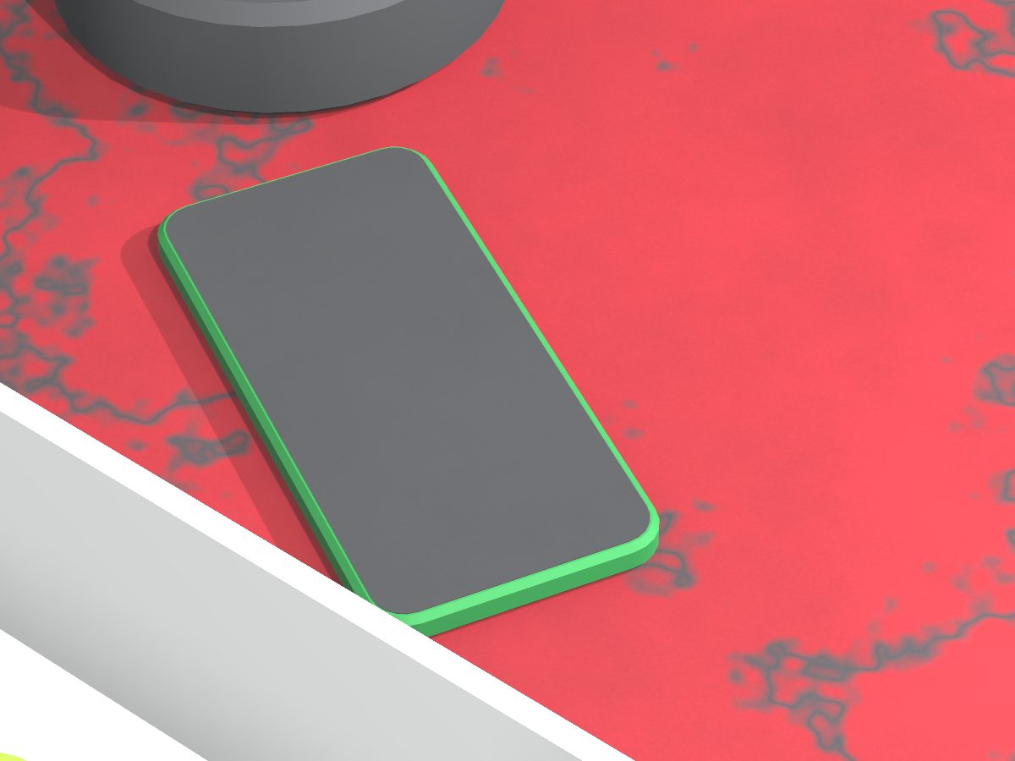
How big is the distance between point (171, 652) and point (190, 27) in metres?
0.200

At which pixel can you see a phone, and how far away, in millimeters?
(406, 391), 844 millimeters

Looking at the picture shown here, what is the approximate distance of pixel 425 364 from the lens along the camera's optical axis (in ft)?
2.789

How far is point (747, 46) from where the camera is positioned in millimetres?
940

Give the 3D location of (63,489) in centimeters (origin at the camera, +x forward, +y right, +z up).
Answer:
(74.7, -8.8, -2.1)

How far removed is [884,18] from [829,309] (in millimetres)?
107

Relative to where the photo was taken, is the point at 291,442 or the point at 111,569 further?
the point at 291,442

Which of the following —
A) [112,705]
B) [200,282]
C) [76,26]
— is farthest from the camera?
[76,26]

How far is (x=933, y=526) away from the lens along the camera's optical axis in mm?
826

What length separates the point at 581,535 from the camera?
813mm

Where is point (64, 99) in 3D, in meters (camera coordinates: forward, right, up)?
(0.927, -0.108, 0.069)

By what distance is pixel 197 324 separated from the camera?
871mm

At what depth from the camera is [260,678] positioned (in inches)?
29.16

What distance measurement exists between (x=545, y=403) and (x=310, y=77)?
0.388 feet

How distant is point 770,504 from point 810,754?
0.071 m

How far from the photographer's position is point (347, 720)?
0.729 metres

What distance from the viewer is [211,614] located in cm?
73.8

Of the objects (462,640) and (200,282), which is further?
(200,282)
